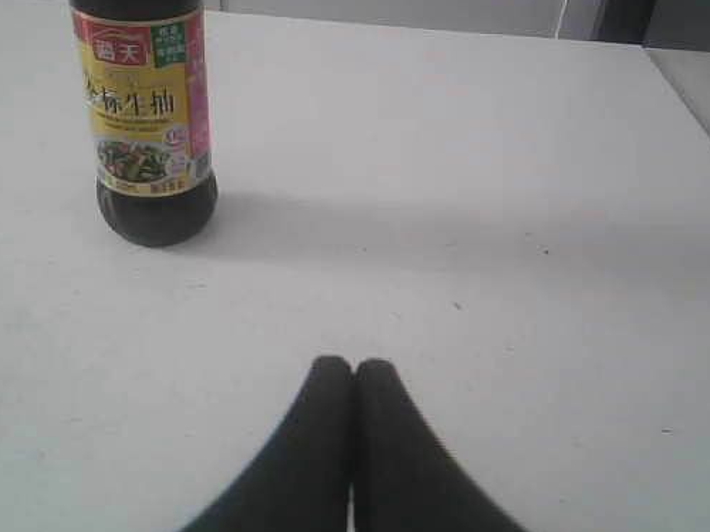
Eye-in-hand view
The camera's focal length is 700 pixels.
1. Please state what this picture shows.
The picture shows a dark bottle with a colourful label standing on a white surface, with the dark fingers of a gripper in the foreground.
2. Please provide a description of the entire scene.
A bottle of dark liquid, bearing a mainly yellow label with red, green and pink areas and Chinese characters, stands towards the upper left on a white surface. The surface is otherwise largely empty, apart from a few small dark marks and a soft shadow. Two dark, tapering gripper fingers extend into view from the bottom edge.
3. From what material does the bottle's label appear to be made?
Printed paper or plastic film
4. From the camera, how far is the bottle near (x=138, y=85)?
32.8cm
